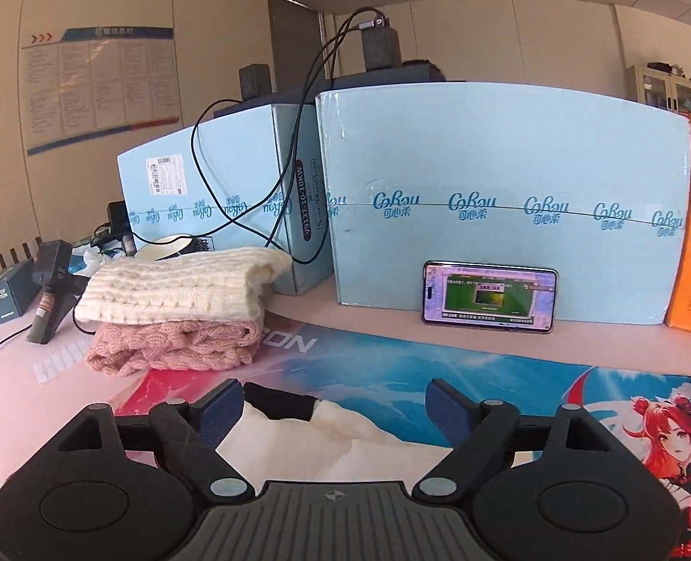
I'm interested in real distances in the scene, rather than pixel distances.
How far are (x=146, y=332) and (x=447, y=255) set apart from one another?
335mm

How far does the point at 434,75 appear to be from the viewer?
1.186ft

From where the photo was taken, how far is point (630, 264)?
319 millimetres

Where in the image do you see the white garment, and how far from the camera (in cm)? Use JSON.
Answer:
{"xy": [340, 439], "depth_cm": 23.9}

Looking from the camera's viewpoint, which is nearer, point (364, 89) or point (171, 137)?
point (364, 89)

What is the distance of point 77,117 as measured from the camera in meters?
1.444

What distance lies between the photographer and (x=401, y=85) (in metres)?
0.334

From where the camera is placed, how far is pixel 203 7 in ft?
6.579

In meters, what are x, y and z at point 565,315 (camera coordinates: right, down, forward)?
(0.267, 0.039, 0.371)

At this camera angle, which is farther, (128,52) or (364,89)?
(128,52)

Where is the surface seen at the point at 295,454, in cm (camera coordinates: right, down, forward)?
(-3.4, 12.2, 22.6)

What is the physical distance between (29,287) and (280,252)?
72.1 centimetres

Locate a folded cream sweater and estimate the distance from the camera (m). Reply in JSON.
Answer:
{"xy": [183, 287], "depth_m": 0.323}

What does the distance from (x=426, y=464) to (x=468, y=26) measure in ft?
13.576

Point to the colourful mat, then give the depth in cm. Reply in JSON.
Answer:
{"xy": [511, 368], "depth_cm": 30.9}

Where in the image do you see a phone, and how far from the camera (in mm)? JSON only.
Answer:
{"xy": [490, 298], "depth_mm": 375}

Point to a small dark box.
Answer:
(4, 301)

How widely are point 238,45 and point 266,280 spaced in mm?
2979

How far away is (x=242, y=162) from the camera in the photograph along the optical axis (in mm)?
456

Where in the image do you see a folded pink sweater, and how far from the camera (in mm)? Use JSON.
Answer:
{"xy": [173, 347], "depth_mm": 328}

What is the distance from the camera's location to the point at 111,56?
151.8cm

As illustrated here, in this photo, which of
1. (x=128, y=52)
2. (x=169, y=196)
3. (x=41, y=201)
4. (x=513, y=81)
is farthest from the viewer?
(x=513, y=81)

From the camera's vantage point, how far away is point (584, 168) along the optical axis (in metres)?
0.303
